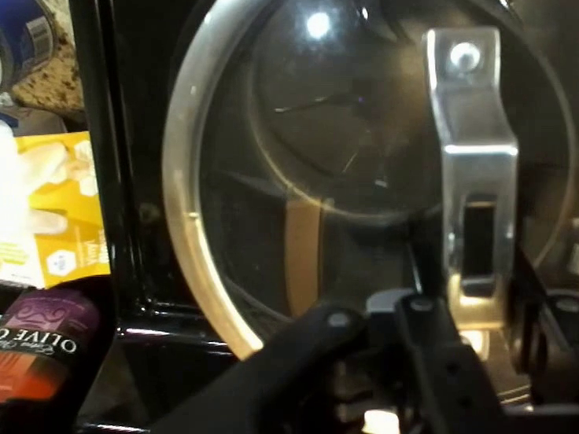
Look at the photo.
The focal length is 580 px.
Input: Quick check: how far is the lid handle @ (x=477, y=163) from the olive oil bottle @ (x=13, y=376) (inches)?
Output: about 15.1 in
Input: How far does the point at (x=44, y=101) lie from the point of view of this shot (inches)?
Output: about 17.9 in
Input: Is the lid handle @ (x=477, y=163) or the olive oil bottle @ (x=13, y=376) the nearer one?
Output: the lid handle
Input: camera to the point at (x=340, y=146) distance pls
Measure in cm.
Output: about 17.1 cm
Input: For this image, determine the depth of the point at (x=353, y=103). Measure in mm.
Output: about 166 mm
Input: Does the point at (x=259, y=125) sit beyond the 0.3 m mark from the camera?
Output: no
